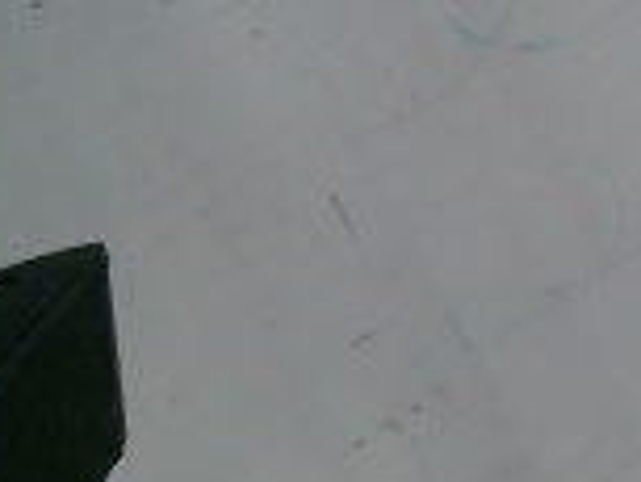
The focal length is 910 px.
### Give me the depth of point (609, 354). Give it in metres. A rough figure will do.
0.28

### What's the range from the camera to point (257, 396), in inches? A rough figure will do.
11

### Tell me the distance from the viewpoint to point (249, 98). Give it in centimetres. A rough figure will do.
30

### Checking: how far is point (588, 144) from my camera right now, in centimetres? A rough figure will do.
29

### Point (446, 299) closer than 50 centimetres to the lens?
yes

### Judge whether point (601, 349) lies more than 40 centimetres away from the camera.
no

